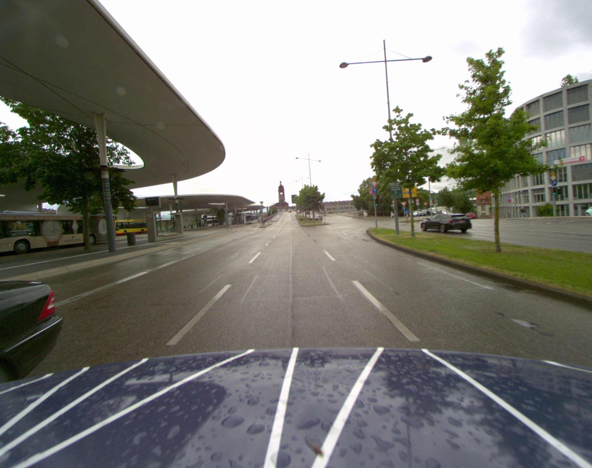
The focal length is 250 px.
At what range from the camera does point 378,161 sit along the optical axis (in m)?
15.0

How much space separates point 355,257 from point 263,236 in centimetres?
1462

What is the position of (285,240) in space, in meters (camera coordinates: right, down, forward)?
(-0.72, 0.47, 18.55)

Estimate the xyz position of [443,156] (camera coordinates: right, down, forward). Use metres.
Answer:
(9.59, -5.02, 16.04)

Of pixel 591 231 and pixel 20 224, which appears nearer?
pixel 591 231

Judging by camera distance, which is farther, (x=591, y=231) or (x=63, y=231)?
(x=63, y=231)

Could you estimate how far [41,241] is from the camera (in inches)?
744

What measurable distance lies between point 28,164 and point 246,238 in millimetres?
13827

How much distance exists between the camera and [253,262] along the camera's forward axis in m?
9.95

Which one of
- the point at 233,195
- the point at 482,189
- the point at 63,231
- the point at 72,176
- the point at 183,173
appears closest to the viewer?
the point at 482,189

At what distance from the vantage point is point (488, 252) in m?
9.44

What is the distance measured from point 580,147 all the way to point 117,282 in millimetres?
72836

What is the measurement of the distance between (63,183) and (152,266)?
978cm

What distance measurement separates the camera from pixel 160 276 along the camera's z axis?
26.7 feet

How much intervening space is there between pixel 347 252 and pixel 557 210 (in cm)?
5516

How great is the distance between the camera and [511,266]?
7.04m

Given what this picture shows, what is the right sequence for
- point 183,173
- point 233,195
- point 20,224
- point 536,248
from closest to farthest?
point 536,248, point 20,224, point 183,173, point 233,195

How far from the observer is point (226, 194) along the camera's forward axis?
2337 inches

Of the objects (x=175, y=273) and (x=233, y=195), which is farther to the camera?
(x=233, y=195)

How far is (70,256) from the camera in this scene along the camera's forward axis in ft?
44.3

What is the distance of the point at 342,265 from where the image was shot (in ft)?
28.9

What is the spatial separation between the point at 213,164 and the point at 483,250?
24.2 meters

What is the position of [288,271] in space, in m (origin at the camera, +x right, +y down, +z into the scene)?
(-0.22, 1.20, 8.14)
